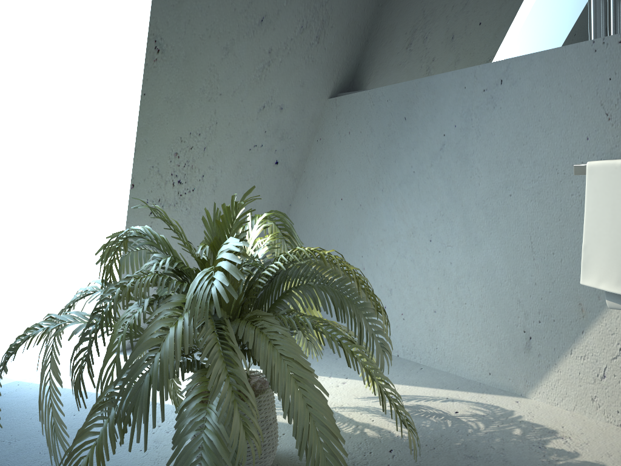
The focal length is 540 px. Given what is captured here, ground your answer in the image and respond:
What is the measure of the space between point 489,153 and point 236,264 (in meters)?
1.01

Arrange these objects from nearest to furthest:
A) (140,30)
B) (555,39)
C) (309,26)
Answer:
(555,39)
(140,30)
(309,26)

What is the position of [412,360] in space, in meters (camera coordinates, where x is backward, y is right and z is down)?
(-2.44, 0.46, 0.58)

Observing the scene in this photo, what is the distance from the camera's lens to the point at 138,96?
2.06m

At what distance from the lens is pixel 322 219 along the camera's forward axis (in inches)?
110

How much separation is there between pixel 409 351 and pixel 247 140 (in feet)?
4.00

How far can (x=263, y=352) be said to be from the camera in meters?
1.33

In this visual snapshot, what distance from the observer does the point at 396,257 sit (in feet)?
7.93

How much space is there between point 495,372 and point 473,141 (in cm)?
90

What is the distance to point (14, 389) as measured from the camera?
8.37 ft

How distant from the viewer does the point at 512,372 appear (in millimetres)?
2030

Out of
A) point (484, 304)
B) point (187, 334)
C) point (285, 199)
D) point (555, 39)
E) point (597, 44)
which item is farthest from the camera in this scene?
point (285, 199)

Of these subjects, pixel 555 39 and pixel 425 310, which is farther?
pixel 425 310

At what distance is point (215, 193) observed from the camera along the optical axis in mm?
2598

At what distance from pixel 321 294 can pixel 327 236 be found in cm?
121

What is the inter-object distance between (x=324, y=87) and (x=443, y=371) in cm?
140

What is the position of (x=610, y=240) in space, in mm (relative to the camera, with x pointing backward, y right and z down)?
(-1473, 823, 21)

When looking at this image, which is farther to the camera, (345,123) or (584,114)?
(345,123)

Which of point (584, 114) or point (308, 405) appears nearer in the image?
point (308, 405)

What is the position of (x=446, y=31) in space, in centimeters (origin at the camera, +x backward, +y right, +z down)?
(-216, 55, -81)

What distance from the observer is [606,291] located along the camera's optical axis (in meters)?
1.54

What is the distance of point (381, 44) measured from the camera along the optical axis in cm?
245

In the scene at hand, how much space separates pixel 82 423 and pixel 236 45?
5.31 feet
